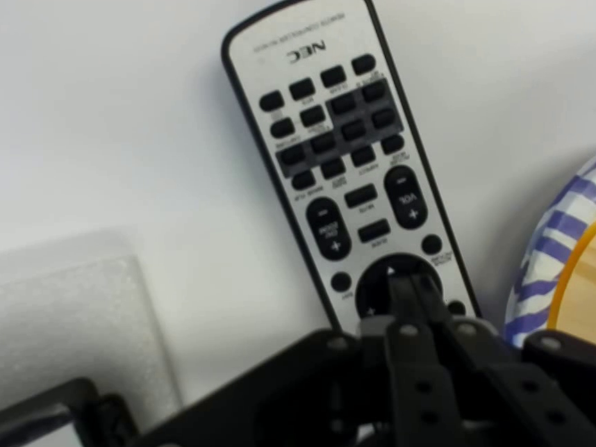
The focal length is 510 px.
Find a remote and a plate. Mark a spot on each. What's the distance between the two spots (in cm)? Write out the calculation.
Remote: pixel (352, 174), depth ≈ 17.0 cm
Plate: pixel (563, 224), depth ≈ 16.5 cm
Offset across the image ≈ 7.0 cm
Depth offset = 17.0 − 16.5 = 0.5 cm
Total distance = √(offset across the image² + depth offset²) = √(7.0² + 0.5²) = 7.0 cm
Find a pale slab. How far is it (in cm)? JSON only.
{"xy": [39, 334], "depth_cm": 18.2}
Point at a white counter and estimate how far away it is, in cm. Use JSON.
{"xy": [73, 140], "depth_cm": 17.6}
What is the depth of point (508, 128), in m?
0.191
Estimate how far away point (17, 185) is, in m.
0.177
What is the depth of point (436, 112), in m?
0.187
